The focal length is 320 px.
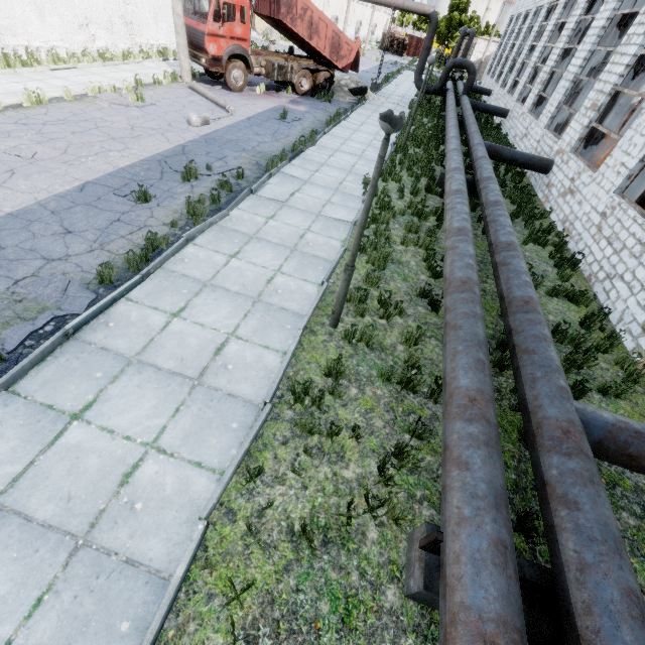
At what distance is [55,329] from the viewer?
188 inches

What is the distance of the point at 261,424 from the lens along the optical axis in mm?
4160

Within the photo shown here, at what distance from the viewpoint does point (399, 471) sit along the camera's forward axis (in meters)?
3.85

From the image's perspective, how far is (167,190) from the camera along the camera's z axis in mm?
8320

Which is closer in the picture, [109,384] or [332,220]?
[109,384]

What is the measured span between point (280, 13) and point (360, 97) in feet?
24.9

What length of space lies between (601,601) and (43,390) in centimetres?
604

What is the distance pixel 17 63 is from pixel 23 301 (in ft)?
52.0

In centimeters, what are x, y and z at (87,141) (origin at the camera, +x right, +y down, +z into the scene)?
(-698, -537, 957)

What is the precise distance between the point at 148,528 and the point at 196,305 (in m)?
3.37

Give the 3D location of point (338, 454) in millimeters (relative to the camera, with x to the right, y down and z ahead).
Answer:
(203, 1709, 4191)

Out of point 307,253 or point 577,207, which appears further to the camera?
point 577,207

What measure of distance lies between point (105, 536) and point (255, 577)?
1537mm

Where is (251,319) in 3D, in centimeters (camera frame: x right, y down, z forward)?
(-124, -4, 561)

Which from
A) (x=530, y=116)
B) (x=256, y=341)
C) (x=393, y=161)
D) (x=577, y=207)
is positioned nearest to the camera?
(x=256, y=341)

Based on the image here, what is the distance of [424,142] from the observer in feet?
53.1

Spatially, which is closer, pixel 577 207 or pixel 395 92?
pixel 577 207

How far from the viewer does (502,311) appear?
18.1 ft

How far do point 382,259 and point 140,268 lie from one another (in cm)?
512

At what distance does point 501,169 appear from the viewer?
1567 cm

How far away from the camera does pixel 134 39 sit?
19.3 metres

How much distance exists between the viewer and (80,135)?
9789 millimetres

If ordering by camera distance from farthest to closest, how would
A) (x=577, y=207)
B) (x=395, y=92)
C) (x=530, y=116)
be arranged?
1. (x=395, y=92)
2. (x=530, y=116)
3. (x=577, y=207)
